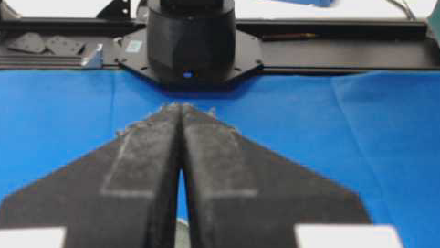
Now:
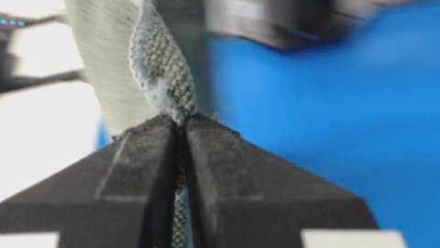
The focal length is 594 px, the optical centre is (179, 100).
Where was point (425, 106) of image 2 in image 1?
[288, 151]
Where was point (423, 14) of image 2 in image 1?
[300, 80]
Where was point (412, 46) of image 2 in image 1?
[284, 101]
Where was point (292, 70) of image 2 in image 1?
[156, 99]
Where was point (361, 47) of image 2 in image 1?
[233, 94]
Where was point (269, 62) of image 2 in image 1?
[134, 89]
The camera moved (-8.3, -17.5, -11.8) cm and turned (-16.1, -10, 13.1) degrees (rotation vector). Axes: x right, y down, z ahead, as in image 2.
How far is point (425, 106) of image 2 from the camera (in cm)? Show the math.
Match in image 1: (288, 151)
Lens distortion: small
Without the rotation = (288, 151) rotated by (16.1, 10, -13.1) degrees = (393, -59)
Shift in y = -59 - 106 = -165 px
Pixels from centre = -59 - 100 = -159 px
Depth = (focal length * move down - pixels from centre * move ahead) / shift = (594 * (-17.5) - (-159) * (-11.8)) / (-165) = (-10395 - 1876.2) / (-165) = -12271.2 / (-165) = 74.4 cm
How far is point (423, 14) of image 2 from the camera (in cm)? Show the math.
Match in image 1: (300, 80)
Lens distortion: small
Without the rotation = (300, 80) rotated by (16.1, 10, -13.1) degrees = (395, -142)
Shift in y = -142 - 14 = -156 px
Pixels from centre = -142 - 100 = -242 px
Depth = (focal length * move down - pixels from centre * move ahead) / shift = (594 * (-17.5) - (-242) * (-11.8)) / (-156) = (-10395 - 2855.6) / (-156) = -13250.6 / (-156) = 84.9 cm
